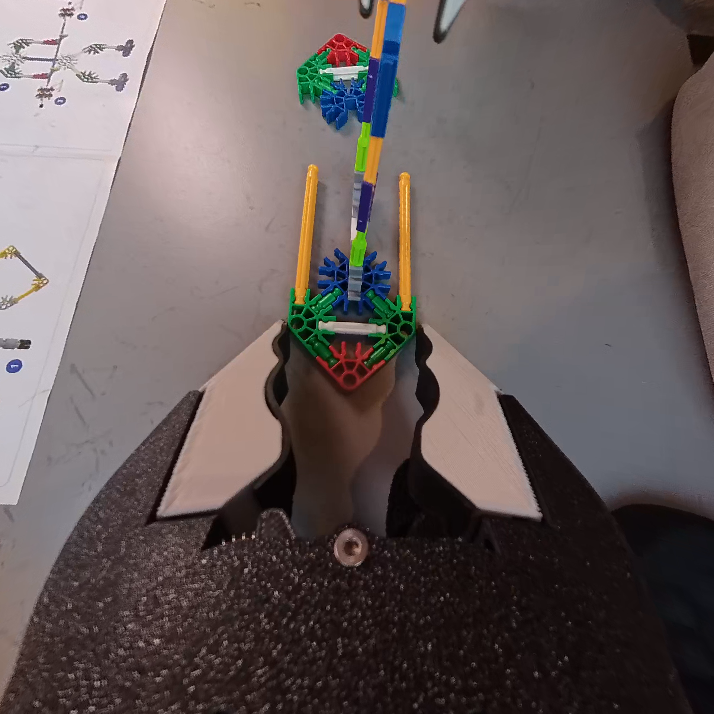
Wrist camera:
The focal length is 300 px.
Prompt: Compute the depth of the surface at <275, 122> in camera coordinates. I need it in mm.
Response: 188 mm.

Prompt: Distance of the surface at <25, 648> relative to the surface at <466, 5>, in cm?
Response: 42.9 cm.

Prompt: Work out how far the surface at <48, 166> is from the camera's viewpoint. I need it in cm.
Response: 17.4 cm.

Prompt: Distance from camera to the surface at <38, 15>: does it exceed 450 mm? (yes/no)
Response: No.

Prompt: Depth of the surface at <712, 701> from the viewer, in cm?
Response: 10.1 cm.

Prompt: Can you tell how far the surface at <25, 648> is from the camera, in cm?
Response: 10.7 cm.

